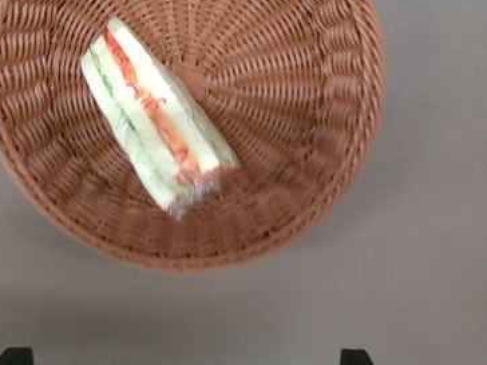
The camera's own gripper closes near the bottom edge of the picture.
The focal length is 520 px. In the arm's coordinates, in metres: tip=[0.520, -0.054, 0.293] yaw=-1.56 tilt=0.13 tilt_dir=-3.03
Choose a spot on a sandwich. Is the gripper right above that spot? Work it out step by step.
Sandwich: at (158, 115)
Where the gripper would land: (204, 193)
Offset right in the image ≈ -0.031 m
Offset up in the image ≈ 0.045 m
Image right, in the arm's axes = (cos(yaw), sin(yaw)) = (cos(-1.56), sin(-1.56)) = (0.011, -1.000)
Image up, in the arm's axes = (-sin(yaw), cos(yaw)) = (1.000, 0.011)
Move = offset right × image right + offset up × image up = -0.031 × (0.011, -1.000) + 0.045 × (1.000, 0.011) = (0.045, 0.031) m
Target = tip + move = (0.520, -0.054) + (0.045, 0.031) = (0.565, -0.023) m
Distance to move = √(0.045² + 0.031²) = 0.055 m
Lined up (within 0.02 m)? 0.055 ≥ 0.02, so no
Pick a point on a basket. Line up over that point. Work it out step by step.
Basket: at (308, 24)
Where the gripper would land: (204, 193)
Offset right in the image ≈ 0.080 m
Offset up in the image ≈ 0.102 m
Image right, in the arm's axes = (cos(yaw), sin(yaw)) = (cos(-1.56), sin(-1.56)) = (0.011, -1.000)
Image up, in the arm's axes = (-sin(yaw), cos(yaw)) = (1.000, 0.011)
Move = offset right × image right + offset up × image up = 0.080 × (0.011, -1.000) + 0.102 × (1.000, 0.011) = (0.103, -0.079) m
Target = tip + move = (0.520, -0.054) + (0.103, -0.079) = (0.623, -0.133) m
Distance to move = √(0.103² + (-0.079)²) = 0.130 m
Lined up to begin with (within 0.02 m)? 0.130 ≥ 0.02, so no
